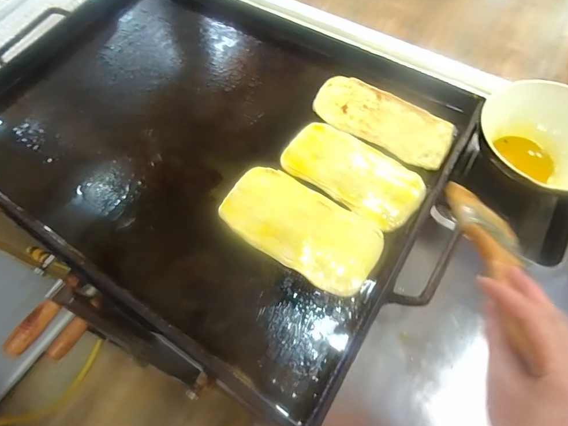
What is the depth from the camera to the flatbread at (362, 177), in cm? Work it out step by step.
Edge pixels: (294, 136), (415, 210)
True size parallel to the image plane ≈ 19.3 cm
Apparent size = √((415 − 294)² + (210 − 136)²) = 142 px
Focal length ≈ 360 px
Distance = focal length × true size ÷ apparent size = 360 × 19.3 ÷ 142 = 48.9 cm
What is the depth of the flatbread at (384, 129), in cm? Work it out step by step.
Edge pixels: (319, 89), (447, 153)
True size parallel to the image plane ≈ 21.1 cm
Apparent size = √((447 − 319)² + (153 − 89)²) = 143 px
Distance = focal length × true size ÷ apparent size = 360 × 21.1 ÷ 143 = 53.1 cm
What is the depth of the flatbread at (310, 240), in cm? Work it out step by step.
Edge pixels: (233, 185), (371, 272)
True size parallel to the image plane ≈ 20.8 cm
Apparent size = √((371 − 233)² + (272 − 185)²) = 163 px
Distance = focal length × true size ÷ apparent size = 360 × 20.8 ÷ 163 = 45.9 cm
